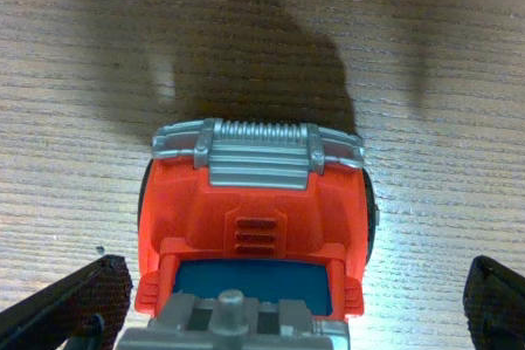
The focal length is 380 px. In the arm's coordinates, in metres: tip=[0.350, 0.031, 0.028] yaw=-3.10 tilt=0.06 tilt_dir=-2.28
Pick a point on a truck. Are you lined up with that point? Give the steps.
Truck: pixel (253, 228)
Where the gripper would land: (286, 276)
Error right in the image: about -0.007 m
Error up in the image: about 0.014 m
Image right, in the arm's axes = (cos(yaw), sin(yaw)) = (cos(-3.10), sin(-3.10)) = (-0.999, -0.042)
Image up, in the arm's axes = (-sin(yaw), cos(yaw)) = (0.042, -0.999)
Move = error right * image right + error up * image up = -0.007 * (-0.999, -0.042) + 0.014 * (0.042, -0.999) = (0.008, -0.014) m
Target = tip + move = (0.350, 0.031) + (0.008, -0.014) = (0.358, 0.017) m
Distance to move = sqrt(0.008^2 + (-0.014)^2) = 0.016 m
Lined up (within 0.02 m)? 0.016 < 0.02, so yes
